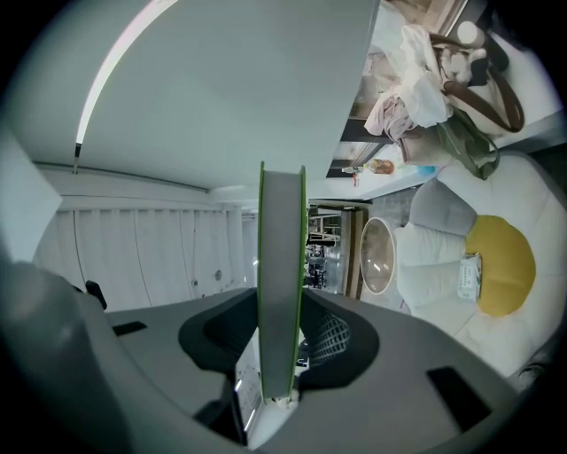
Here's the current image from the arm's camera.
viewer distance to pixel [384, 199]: 4.9 feet.
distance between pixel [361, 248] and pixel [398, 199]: 2.4 feet.
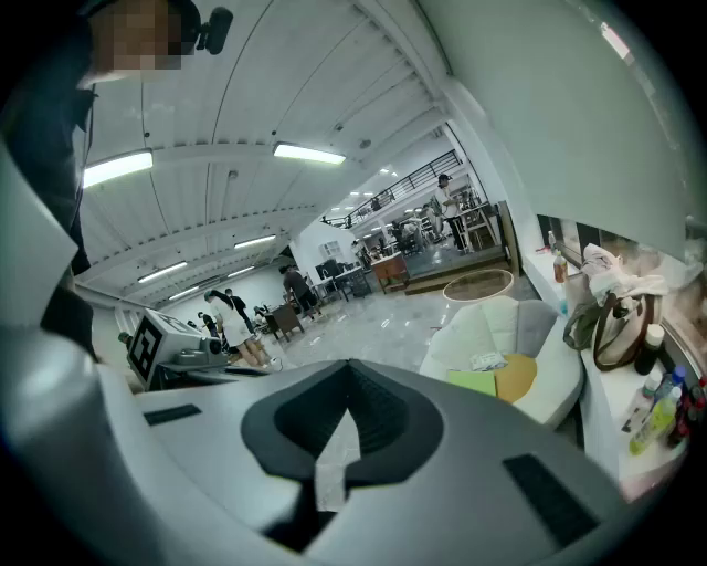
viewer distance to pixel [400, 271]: 11.3 feet.
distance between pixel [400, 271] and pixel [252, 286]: 15.0 feet.
